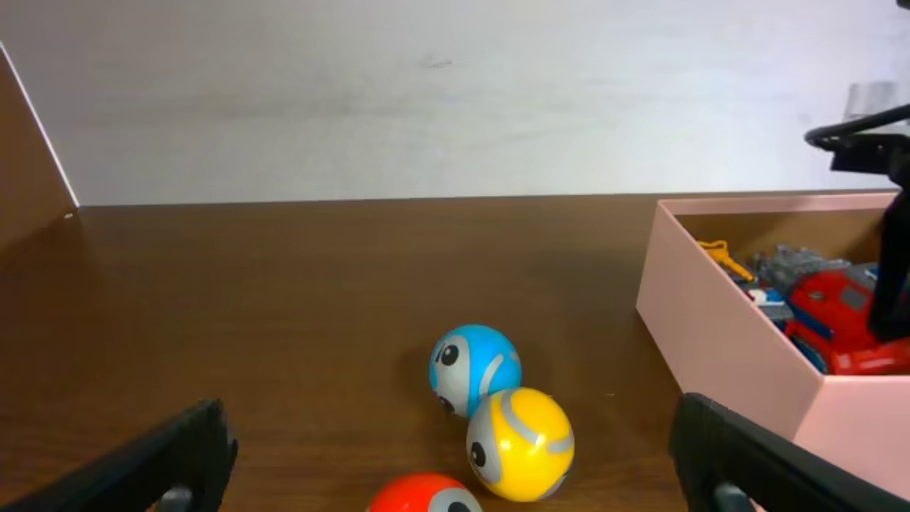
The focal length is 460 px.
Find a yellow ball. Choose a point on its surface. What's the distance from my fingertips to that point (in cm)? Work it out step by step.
Where the fingertips would meet: at (452, 420), depth: about 9.5 cm
Yellow ball: at (519, 428), depth: about 23.4 cm
Forward = object depth - fingertip depth = 23.4 - 9.5 = 13.9 cm
Right of the fingertips: about 3.3 cm
Down from the fingertips: about 5.3 cm
Straight-line distance = sqrt(forward^2 + right^2 + down^2) = sqrt(13.9^2 + 3.3^2 + 5.3^2) = 15.2 cm
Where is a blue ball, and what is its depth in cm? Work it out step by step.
Pixel: (475, 364)
Edges: (433, 391), (510, 342)
Apparent size = sqrt((510 - 433)^2 + (391 - 342)^2) = 91 px
Real size: about 5.7 cm
Depth = focal length * real size / apparent size = 460 * 5.7 / 91 = 28.8 cm
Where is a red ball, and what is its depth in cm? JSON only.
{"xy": [421, 491], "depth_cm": 20.4}
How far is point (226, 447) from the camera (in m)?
0.094
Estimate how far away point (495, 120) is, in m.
0.579
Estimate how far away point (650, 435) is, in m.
0.289
